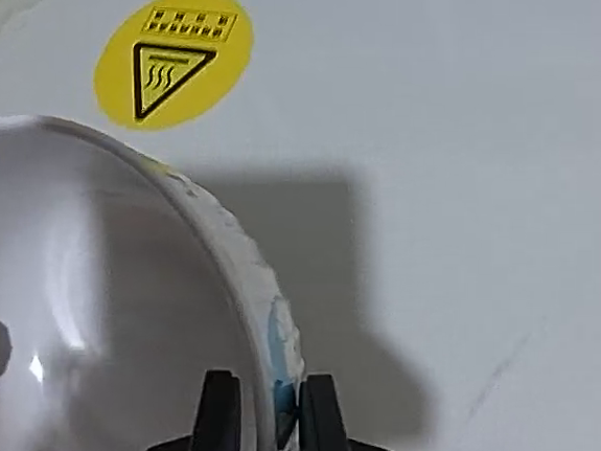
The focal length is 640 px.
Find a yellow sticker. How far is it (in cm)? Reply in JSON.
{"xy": [179, 54], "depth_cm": 35.2}
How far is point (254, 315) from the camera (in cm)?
11.0
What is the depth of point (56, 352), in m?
0.170
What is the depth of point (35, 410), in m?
0.166
